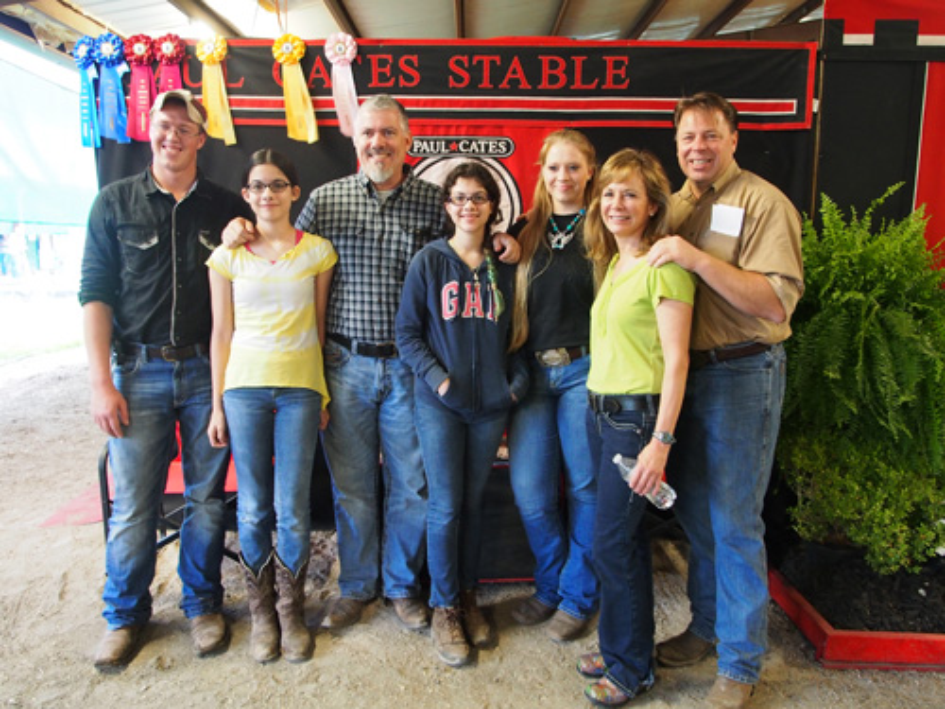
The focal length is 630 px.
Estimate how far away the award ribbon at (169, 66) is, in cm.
311.3
